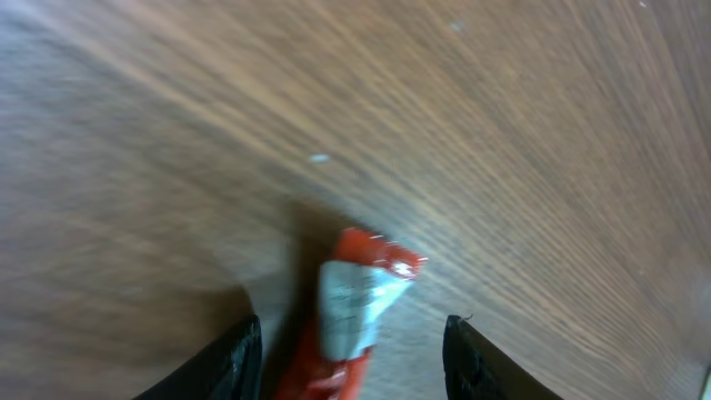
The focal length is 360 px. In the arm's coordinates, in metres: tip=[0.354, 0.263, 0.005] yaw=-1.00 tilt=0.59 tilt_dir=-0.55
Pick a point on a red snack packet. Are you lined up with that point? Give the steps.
Red snack packet: pixel (353, 306)
Going straight down, the gripper lands at: (351, 331)
Offset right in the image ≈ 0.000 m
Offset up in the image ≈ 0.007 m
Image right, in the arm's axes = (cos(yaw), sin(yaw)) = (cos(-1.00), sin(-1.00)) = (0.540, -0.841)
Image up, in the arm's axes = (-sin(yaw), cos(yaw)) = (0.841, 0.540)
Move = offset right × image right + offset up × image up = 0.000 × (0.540, -0.841) + 0.007 × (0.841, 0.540) = (0.006, 0.004) m
Goal = tip + move = (0.354, 0.263) + (0.006, 0.004) = (0.360, 0.267) m
Length of the move = √(0.006² + 0.004²) = 0.007 m
Lined up (within 0.02 m)? 0.007 < 0.02, so yes
